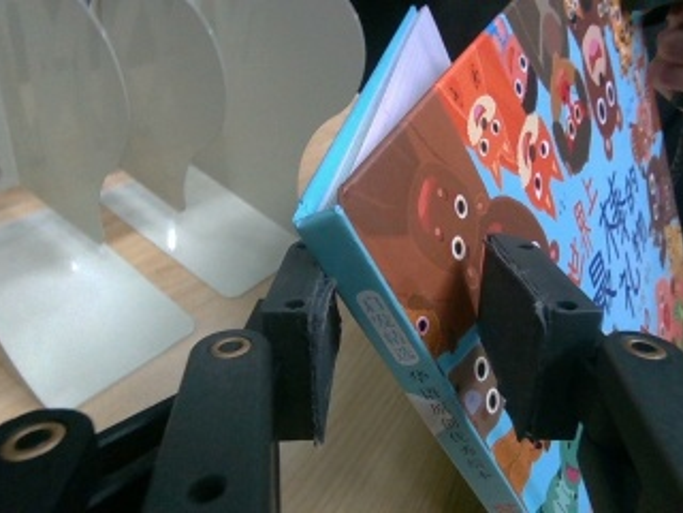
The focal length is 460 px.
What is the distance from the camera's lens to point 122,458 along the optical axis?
6.3 centimetres

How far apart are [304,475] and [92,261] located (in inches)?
7.20

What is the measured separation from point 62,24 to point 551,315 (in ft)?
0.765

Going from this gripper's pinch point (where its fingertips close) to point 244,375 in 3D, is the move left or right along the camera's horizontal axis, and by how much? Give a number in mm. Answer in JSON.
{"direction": "left", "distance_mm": 29}

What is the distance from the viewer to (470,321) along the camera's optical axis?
0.107 metres

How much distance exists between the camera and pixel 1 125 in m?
0.268

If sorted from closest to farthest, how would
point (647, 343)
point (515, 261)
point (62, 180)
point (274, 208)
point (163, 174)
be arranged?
point (647, 343) < point (515, 261) < point (62, 180) < point (163, 174) < point (274, 208)

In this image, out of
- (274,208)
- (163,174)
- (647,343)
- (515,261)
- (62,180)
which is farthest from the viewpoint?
(274,208)

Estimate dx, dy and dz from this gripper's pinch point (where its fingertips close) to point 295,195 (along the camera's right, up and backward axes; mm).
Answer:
(-49, 52, -231)

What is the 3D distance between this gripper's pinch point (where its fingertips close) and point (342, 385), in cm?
16.5

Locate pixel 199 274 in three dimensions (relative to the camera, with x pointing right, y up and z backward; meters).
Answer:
(-0.092, -0.012, -0.308)

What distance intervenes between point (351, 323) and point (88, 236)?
0.536 ft

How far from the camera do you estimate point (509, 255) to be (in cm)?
9.0

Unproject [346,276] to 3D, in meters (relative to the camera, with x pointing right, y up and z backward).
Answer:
(0.001, -0.004, -0.087)

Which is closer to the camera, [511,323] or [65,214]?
[511,323]

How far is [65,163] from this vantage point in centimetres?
25.7

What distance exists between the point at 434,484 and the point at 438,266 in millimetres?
181

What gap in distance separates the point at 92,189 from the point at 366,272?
21.9 centimetres

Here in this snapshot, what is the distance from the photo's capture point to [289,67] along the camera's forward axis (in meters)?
0.303

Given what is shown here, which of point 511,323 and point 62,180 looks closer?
point 511,323

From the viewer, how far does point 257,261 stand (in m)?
0.331

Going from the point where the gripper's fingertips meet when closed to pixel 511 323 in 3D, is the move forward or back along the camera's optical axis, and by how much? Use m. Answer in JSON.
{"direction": "back", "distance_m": 0.028}

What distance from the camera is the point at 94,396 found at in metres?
0.230

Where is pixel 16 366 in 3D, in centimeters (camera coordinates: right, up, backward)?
(-14.5, -4.9, -21.4)

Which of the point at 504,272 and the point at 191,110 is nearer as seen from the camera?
the point at 504,272

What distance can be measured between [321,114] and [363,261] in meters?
0.238

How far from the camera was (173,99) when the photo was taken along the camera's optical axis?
27.6cm
